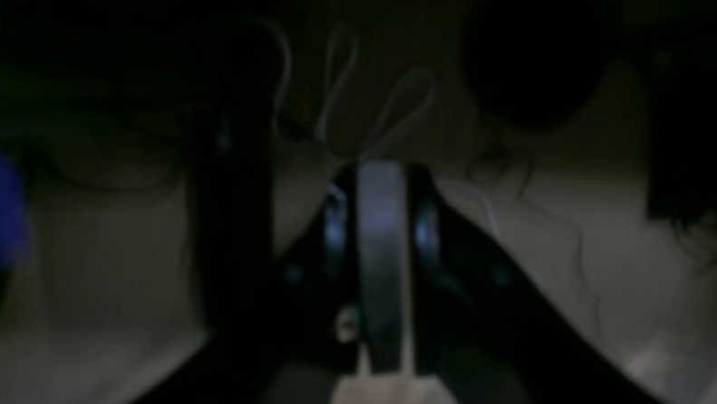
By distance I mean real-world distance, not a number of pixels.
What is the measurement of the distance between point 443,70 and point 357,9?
7.9cm

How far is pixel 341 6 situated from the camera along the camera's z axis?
36.9 cm

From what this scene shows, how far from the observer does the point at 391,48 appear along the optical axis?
38.0 cm

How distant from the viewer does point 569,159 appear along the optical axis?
0.415 m

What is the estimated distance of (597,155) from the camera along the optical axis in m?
0.415

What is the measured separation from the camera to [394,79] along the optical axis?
0.385m

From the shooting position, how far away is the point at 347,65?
0.379m

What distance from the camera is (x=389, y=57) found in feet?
1.249

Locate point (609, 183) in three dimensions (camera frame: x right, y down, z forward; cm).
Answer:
(22.2, -1.7, 42.2)

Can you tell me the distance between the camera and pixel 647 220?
43.0 cm

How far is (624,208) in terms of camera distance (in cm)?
42.7

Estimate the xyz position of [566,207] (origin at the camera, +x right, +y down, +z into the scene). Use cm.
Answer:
(18.4, 0.5, 42.3)

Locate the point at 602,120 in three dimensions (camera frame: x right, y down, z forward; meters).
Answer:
(0.208, -0.069, 0.410)
